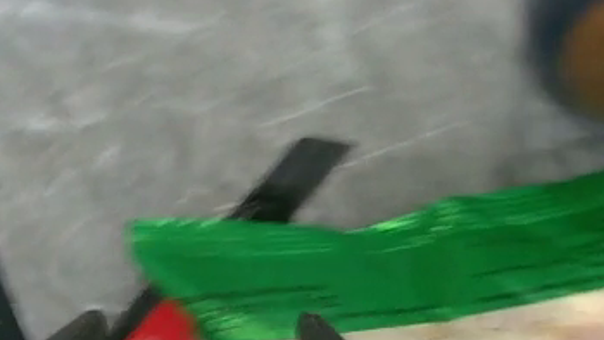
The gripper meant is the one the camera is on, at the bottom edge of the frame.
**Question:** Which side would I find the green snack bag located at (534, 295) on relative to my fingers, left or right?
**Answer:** right

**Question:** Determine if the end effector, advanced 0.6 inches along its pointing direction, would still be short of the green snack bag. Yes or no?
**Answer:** yes

